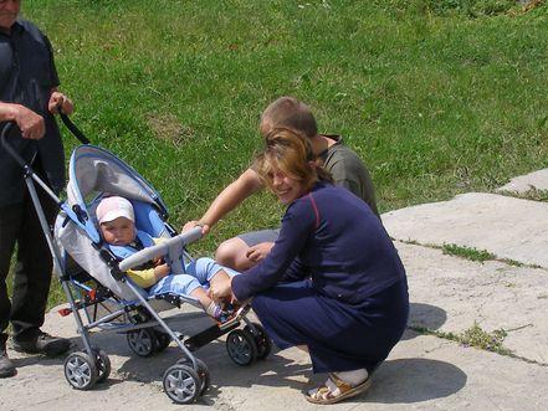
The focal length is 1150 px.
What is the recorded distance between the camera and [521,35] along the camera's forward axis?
13.9 m

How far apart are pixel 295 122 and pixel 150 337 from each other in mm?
1526

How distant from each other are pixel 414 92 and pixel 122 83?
116 inches

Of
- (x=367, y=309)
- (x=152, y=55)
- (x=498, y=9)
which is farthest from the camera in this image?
(x=498, y=9)

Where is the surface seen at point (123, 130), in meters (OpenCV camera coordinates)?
(-1.32, -0.65, 10.14)

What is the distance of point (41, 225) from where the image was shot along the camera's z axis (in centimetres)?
582

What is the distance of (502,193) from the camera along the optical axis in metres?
8.47

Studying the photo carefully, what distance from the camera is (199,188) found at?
29.0ft

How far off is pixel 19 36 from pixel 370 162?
405cm

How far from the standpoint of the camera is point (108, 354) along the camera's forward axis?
6.16 m

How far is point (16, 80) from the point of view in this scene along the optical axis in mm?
5836

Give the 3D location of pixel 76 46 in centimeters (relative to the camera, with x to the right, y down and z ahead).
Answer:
(-242, -195, 1418)

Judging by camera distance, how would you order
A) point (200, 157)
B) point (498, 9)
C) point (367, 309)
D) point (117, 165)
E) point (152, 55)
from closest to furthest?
point (367, 309)
point (117, 165)
point (200, 157)
point (152, 55)
point (498, 9)

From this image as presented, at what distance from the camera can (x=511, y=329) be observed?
580 cm

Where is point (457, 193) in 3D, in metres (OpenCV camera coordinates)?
(1.38, -0.09, 8.66)

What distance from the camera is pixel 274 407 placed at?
5134 mm

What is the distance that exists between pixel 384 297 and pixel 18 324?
7.28 ft

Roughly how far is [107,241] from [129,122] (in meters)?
4.66

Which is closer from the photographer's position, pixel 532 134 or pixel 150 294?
pixel 150 294

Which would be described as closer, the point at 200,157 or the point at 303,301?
the point at 303,301

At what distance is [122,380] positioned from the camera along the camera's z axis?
5693 mm

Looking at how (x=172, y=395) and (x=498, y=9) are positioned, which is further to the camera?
(x=498, y=9)

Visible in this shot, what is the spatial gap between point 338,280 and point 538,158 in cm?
467
